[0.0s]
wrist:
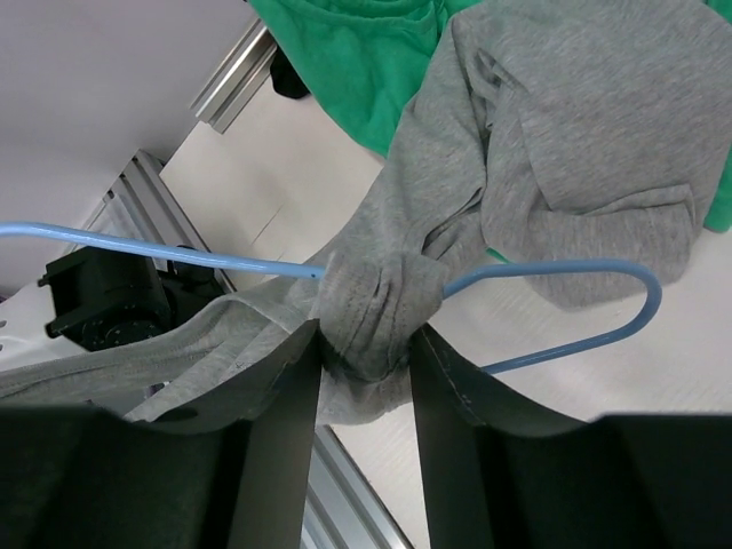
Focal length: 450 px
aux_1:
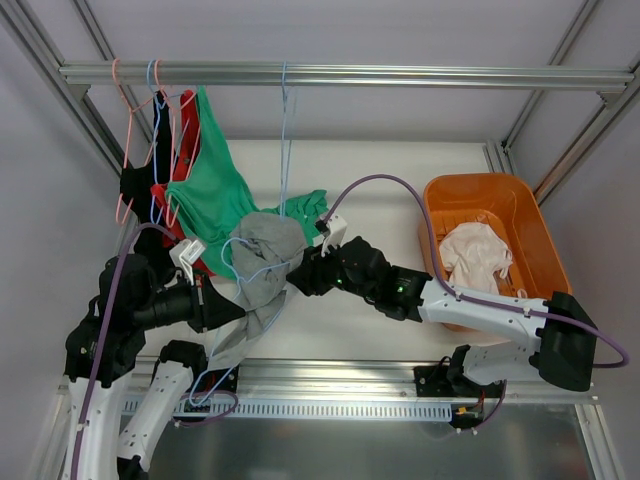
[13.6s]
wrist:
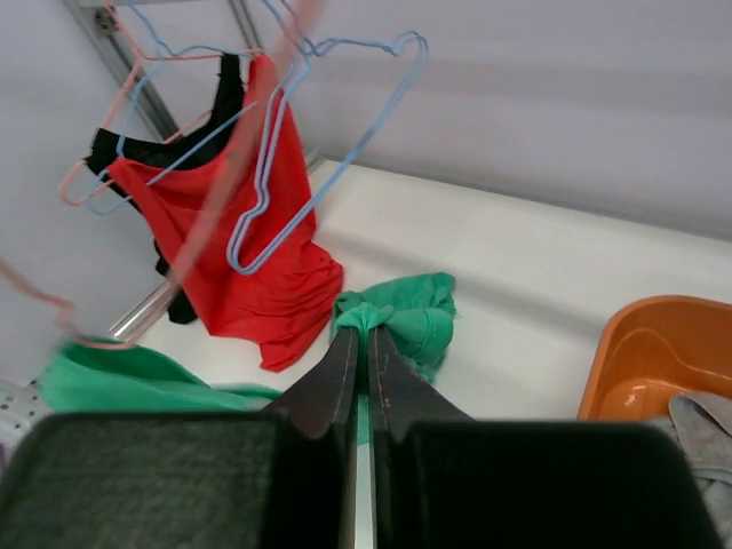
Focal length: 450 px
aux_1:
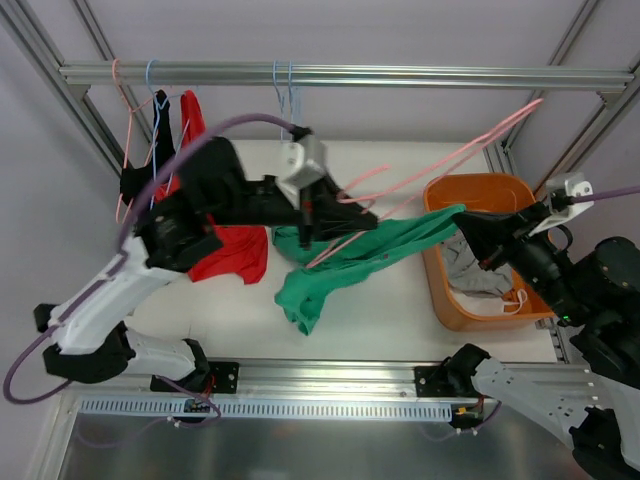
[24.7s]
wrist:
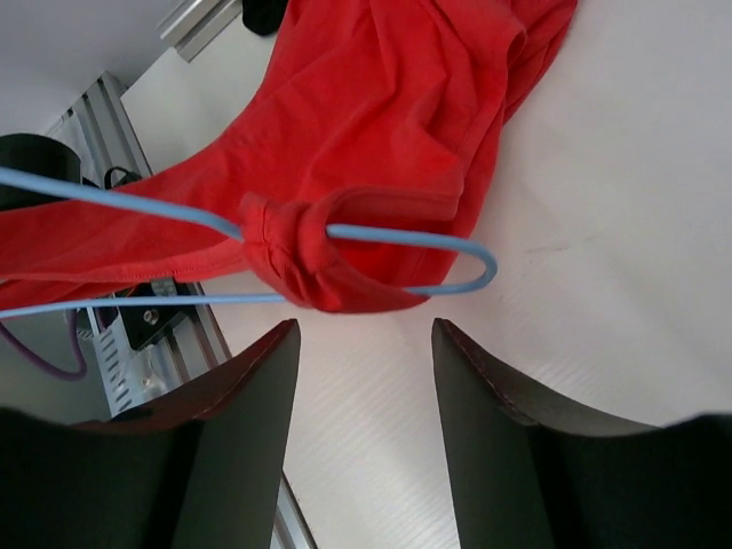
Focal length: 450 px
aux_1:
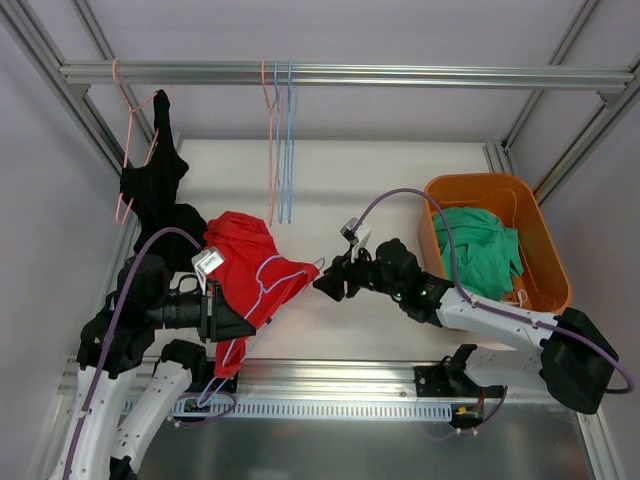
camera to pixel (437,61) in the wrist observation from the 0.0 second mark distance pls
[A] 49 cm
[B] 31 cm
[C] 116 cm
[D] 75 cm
B
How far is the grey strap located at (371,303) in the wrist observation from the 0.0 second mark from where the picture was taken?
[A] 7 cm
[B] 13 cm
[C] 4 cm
B
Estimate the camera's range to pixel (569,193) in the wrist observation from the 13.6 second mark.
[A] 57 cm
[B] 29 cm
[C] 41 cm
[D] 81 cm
D
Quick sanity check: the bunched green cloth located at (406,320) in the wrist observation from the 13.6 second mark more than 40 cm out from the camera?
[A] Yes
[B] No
B
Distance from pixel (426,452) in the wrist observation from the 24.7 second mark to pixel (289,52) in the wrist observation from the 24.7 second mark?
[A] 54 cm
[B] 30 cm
B
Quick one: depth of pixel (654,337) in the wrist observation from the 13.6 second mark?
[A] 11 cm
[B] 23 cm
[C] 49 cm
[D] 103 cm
C
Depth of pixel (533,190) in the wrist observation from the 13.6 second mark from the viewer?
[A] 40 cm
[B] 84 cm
B
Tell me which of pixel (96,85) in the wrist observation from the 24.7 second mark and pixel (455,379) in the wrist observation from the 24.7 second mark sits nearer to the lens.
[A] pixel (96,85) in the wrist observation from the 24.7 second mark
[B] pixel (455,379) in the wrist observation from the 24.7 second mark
B
